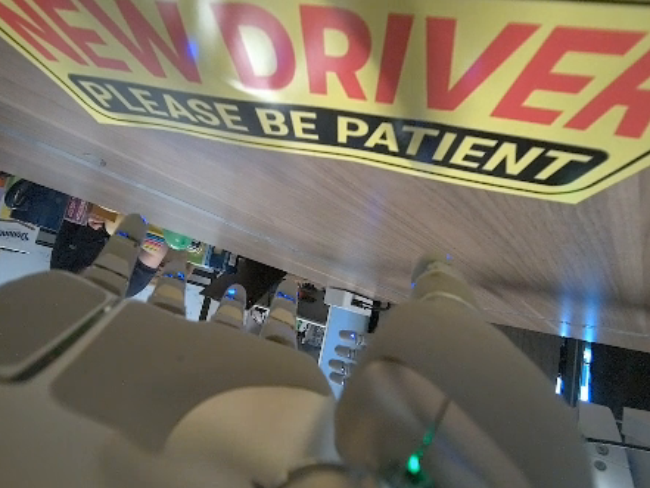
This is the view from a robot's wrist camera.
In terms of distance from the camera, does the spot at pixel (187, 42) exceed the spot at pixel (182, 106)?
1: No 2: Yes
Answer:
1: No
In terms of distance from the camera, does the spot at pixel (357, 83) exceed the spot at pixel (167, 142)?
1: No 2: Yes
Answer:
1: No
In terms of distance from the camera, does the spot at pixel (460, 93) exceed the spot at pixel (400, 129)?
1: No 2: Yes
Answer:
1: No
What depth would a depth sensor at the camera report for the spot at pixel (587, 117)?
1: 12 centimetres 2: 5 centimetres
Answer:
1: 12 centimetres
